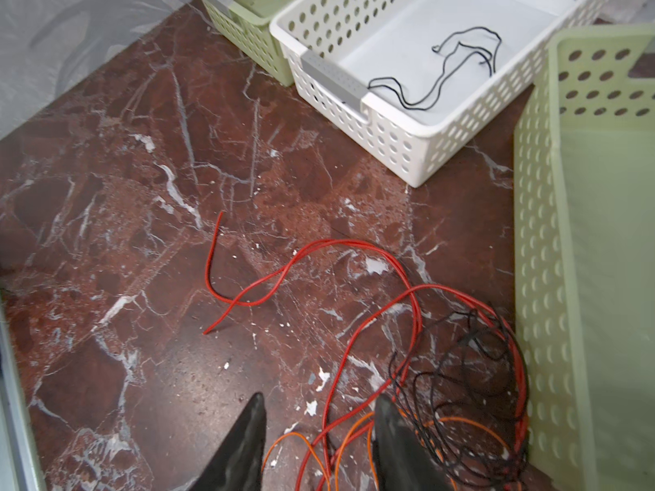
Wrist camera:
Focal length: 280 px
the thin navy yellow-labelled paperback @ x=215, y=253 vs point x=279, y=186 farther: Not in frame.
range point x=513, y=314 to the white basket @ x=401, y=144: 157 mm.
